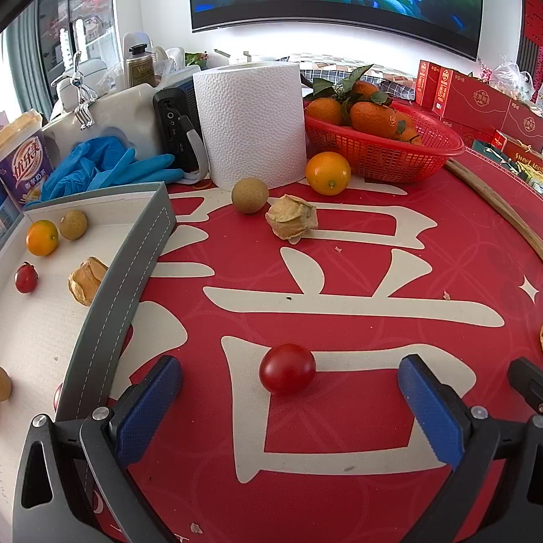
Prompt: Would a camera move just long enough to touch the cherry tomato at (287, 368) be too short to touch the longan at (250, 194)?
Response: yes

Prompt: If the sorting tray at (128, 287) were nudged toward the picture's centre line, which way would it travel, left or right?
Response: right

